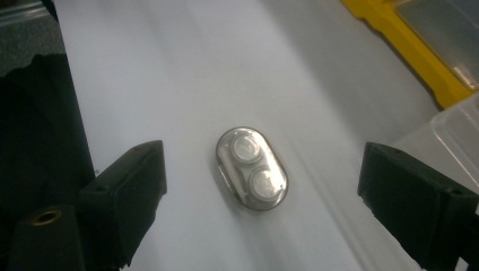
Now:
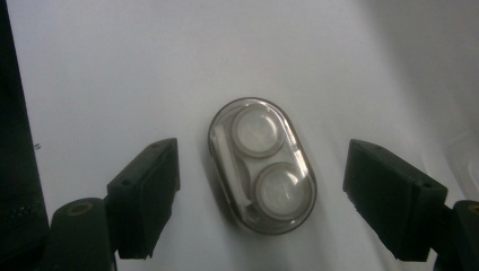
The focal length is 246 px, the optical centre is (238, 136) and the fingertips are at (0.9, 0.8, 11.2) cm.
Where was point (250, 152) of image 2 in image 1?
[243, 161]
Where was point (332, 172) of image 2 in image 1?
[300, 172]
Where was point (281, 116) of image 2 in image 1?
[261, 137]
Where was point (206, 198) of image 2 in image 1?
[216, 197]
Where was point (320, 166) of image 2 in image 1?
[290, 168]
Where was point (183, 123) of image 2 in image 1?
[197, 149]
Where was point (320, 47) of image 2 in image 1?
[282, 94]
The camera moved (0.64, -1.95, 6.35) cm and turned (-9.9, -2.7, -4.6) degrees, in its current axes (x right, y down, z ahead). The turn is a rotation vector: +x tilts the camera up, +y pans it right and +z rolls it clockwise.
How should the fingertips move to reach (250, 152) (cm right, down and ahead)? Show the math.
Match in image 1: (243, 161)
Lens distortion: small
With the camera's turn undone = (243, 161) rotated by (9.9, 2.7, 4.6) degrees = (254, 119)
Shift in y = 119 − 152 = -33 px
Pixels from centre = 119 − 136 = -17 px
Depth = (focal length × move down − pixels from centre × move ahead) ÷ shift = (246 × (-1.95) − (-17) × 6.35) ÷ (-33) = (-479.7 − (-107.95)) ÷ (-33) = -371.75 ÷ (-33) = 11.3 cm
Right of the camera = (x − centre x) × depth ÷ focal length = (250 − 238) × 11.3 ÷ 246 = 0.6 cm
Down from the camera = (y − centre y) × depth ÷ focal length = (152 − 136) × 11.3 ÷ 246 = 0.7 cm
From the fingertips = (right, down, depth) − fingertips = (0.6, 0.7, 11.3) − (0.9, 0.8, 11.2) = (-0.3, -0.1, 0.1) cm
Between the fingers? yes
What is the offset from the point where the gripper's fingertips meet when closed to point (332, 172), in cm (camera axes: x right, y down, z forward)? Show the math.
Match in image 1: (300, 172)
Lens distortion: small
With the camera's turn undone = (300, 172) rotated by (9.9, 2.7, 4.6) degrees = (310, 135)
Shift in y = 135 − 172 = -37 px
Pixels from centre = 135 − 136 = -1 px
Depth = (focal length × move down − pixels from centre × move ahead) ÷ shift = (246 × (-1.95) − (-1) × 6.35) ÷ (-37) = (-479.7 − (-6.35)) ÷ (-37) = -473.35 ÷ (-37) = 12.8 cm
Right of the camera = (x − centre x) × depth ÷ focal length = (332 − 238) × 12.8 ÷ 246 = 4.9 cm
Down from the camera = (y − centre y) × depth ÷ focal length = (172 − 136) × 12.8 ÷ 246 = 1.9 cm
From the fingertips = (right, down, depth) − fingertips = (4.9, 1.9, 12.8) − (0.9, 0.8, 11.2) = (4.0, 1.1, 1.6) cm
Between the fingers? maybe
